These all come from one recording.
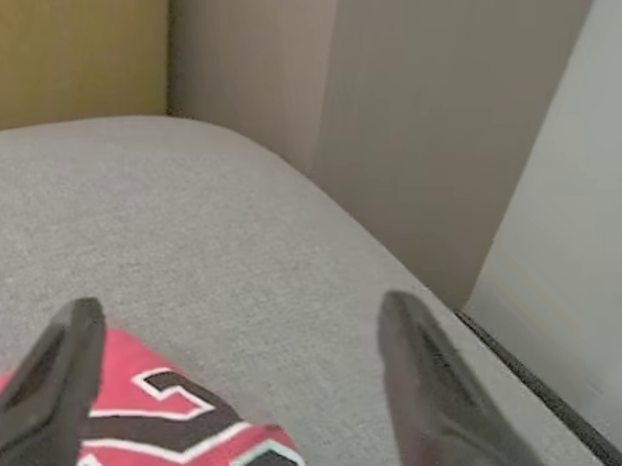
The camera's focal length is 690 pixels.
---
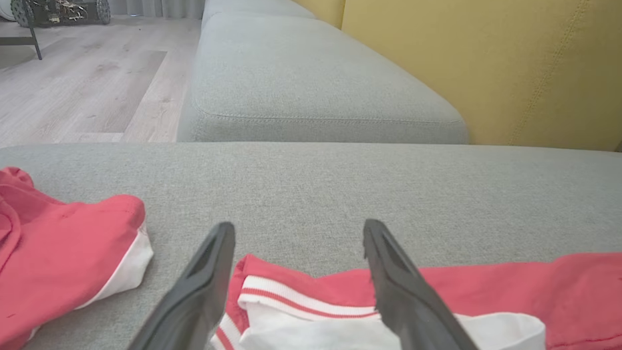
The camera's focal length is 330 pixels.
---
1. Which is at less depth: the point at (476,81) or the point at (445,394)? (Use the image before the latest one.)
the point at (445,394)
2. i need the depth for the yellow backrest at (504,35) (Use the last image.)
65.3 cm
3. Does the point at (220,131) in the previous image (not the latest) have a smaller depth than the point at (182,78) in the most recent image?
yes
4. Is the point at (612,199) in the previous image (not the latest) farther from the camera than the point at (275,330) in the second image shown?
yes
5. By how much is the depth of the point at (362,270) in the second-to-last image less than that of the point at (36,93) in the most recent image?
103.7 cm
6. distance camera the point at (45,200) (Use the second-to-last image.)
30.6 cm
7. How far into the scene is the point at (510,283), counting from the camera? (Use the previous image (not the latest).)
64.9 cm
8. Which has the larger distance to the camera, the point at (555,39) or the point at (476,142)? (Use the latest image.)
the point at (476,142)
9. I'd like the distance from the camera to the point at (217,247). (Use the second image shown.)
8.6 cm
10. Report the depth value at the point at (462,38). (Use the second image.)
76.2 cm
